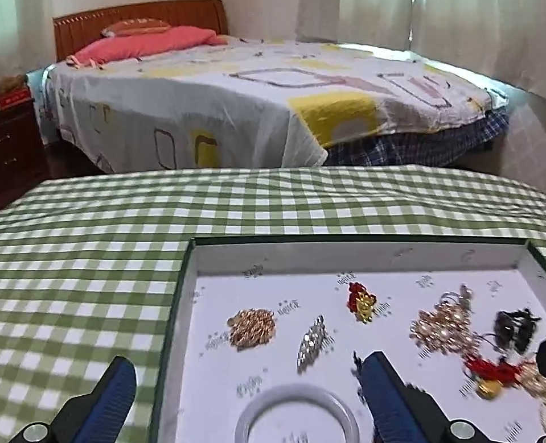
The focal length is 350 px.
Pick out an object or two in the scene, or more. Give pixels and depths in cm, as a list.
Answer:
- green checked cloth [46, 299]: 25.5 cm
- white tray [359, 253]: 28.7 cm
- silver brooch [312, 344]: 21.9 cm
- bed [257, 106]: 56.8 cm
- dark nightstand [3, 145]: 149.7 cm

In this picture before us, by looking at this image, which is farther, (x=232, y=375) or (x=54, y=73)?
(x=54, y=73)

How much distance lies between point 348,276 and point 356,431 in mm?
141

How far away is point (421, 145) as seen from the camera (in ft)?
2.779

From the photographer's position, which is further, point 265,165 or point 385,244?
point 265,165

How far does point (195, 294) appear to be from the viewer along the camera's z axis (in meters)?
0.266

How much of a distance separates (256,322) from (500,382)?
185 mm

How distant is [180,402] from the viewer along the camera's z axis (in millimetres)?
185

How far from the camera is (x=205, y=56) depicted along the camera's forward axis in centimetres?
134.3

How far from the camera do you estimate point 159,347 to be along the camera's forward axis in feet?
0.728

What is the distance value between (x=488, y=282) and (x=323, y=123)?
0.377 metres

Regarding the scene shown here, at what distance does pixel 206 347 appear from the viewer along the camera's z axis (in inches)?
8.75

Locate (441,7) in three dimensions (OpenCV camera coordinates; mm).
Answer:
(836, -1089, 1343)

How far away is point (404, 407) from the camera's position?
3.05 inches

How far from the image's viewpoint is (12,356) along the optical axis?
0.654ft

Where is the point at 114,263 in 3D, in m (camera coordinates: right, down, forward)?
(-0.146, 0.036, 0.299)

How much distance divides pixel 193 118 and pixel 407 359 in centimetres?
63.1

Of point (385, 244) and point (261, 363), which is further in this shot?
point (385, 244)
